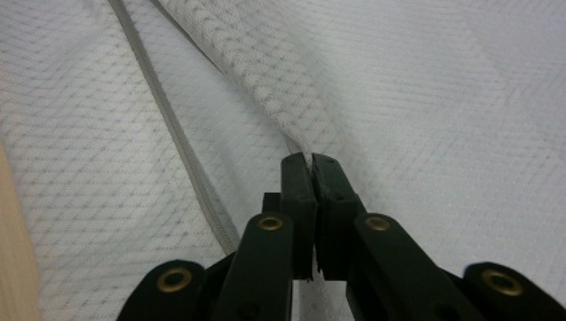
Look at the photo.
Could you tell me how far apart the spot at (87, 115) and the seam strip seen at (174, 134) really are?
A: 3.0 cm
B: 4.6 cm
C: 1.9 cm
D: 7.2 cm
B
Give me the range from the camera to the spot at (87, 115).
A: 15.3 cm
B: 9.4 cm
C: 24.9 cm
A
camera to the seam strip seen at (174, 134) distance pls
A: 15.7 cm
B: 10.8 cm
A
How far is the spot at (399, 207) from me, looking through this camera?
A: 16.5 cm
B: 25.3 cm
A
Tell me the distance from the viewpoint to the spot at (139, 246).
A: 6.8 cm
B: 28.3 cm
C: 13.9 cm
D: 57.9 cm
C
